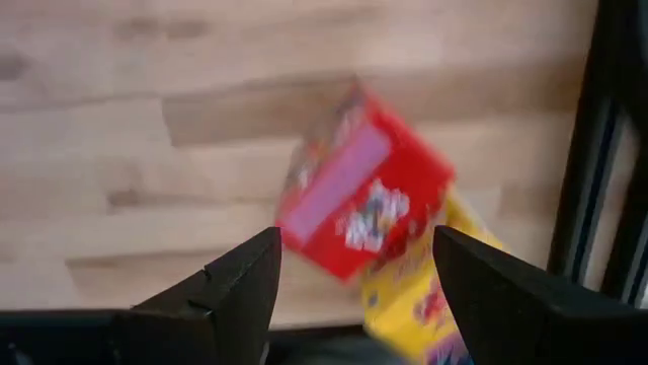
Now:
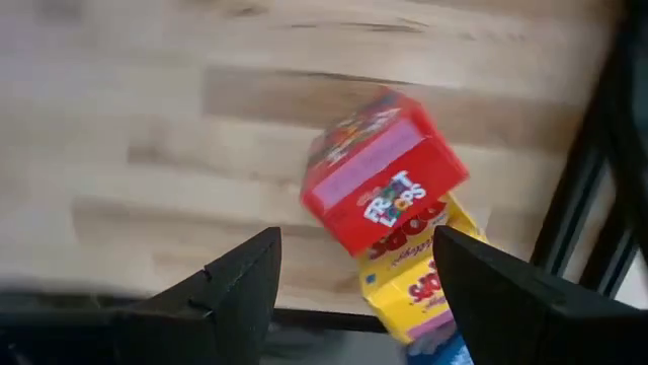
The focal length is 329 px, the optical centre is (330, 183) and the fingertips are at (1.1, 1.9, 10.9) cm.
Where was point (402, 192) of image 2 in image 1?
[384, 206]
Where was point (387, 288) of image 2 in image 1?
[391, 311]
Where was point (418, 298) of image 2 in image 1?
[425, 320]
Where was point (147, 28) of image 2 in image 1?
[95, 72]
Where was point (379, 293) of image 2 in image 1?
[383, 318]
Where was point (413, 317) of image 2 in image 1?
[424, 342]
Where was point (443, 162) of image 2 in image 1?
[423, 166]
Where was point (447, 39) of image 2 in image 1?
[413, 8]
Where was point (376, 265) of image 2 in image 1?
[377, 279]
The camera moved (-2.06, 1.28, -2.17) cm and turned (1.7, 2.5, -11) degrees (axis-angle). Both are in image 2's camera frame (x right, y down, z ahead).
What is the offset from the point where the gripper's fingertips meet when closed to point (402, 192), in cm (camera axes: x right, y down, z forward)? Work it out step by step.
In image 1: (384, 206)
Lens distortion: small
Corrected for the turn = (384, 206) rotated by (-1.7, -2.5, 11) degrees = (363, 224)
Parallax in x = 363 - 402 = -39 px
Pixels from centre = 363 - 330 = 33 px
Depth = (focal length · move right - pixels from centre · move ahead) / parallax = (329 · (-2.06) - 33 · (-2.17)) / (-39) = (-677.74 - (-71.61)) / (-39) = -606.13 / (-39) = 15.5 cm
Right of the camera = (x - centre x) · depth / focal length = (402 - 330) · 15.5 / 329 = 3.4 cm
Down from the camera = (y - centre y) · depth / focal length = (192 - 183) · 15.5 / 329 = 0.4 cm
From the fingertips = (right, down, depth) - fingertips = (3.4, 0.4, 15.5) - (1.1, 1.9, 10.9) = (2.3, -1.5, 4.6) cm
Would the fingertips close on that exact spot? no
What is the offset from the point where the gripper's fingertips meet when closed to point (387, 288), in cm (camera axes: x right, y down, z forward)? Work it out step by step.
In image 1: (391, 311)
Lens distortion: small
Corrected for the turn = (391, 311) rotated by (-1.7, -2.5, 11) degrees = (350, 330)
Parallax in y = 330 - 288 = 42 px
Pixels from centre = 330 - 183 = 147 px
Depth = (focal length · move down - pixels from centre · move ahead) / parallax = (329 · 1.28 - 147 · (-2.17)) / 42 = (421.12 - (-318.99)) / 42 = 740.11 / 42 = 17.6 cm
Right of the camera = (x - centre x) · depth / focal length = (387 - 330) · 17.6 / 329 = 3.0 cm
Down from the camera = (y - centre y) · depth / focal length = (288 - 183) · 17.6 / 329 = 5.6 cm
From the fingertips = (right, down, depth) - fingertips = (3.0, 5.6, 17.6) - (1.1, 1.9, 10.9) = (1.9, 3.7, 6.7) cm
Would the fingertips close on that exact spot? no
